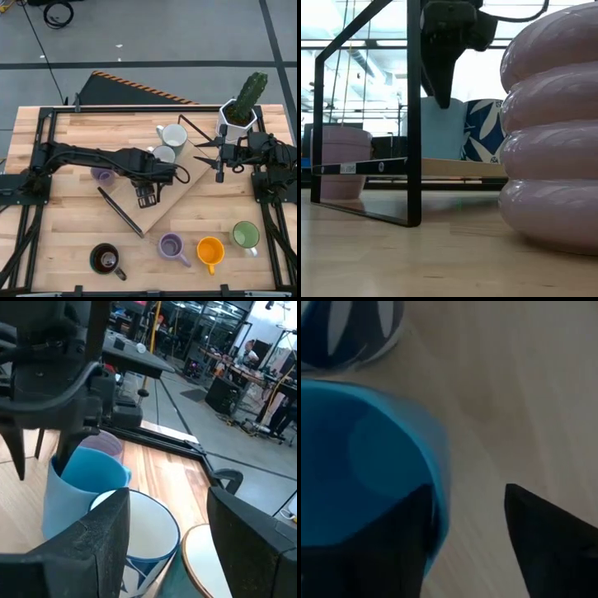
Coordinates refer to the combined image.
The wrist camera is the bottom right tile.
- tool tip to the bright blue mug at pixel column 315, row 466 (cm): 8.8
